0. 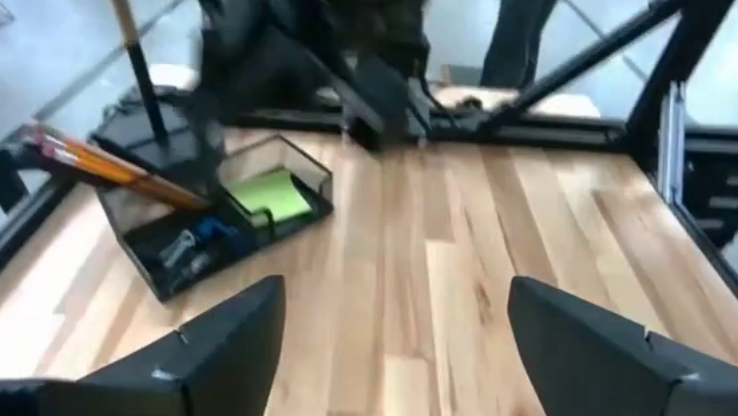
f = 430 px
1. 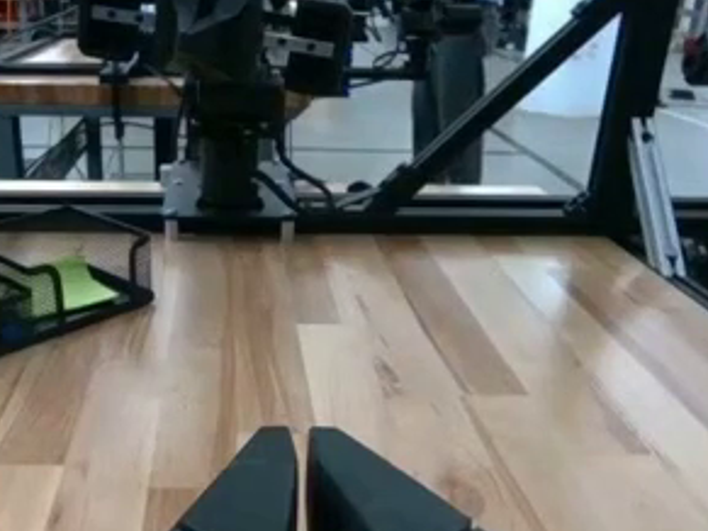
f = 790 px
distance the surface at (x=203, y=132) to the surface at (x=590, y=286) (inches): 14
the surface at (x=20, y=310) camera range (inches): 20
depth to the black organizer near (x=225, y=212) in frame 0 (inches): 17
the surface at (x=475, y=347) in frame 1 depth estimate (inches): 22
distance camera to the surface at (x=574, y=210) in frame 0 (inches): 21
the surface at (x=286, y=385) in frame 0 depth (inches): 13
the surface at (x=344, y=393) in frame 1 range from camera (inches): 19
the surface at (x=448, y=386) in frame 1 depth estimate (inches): 20
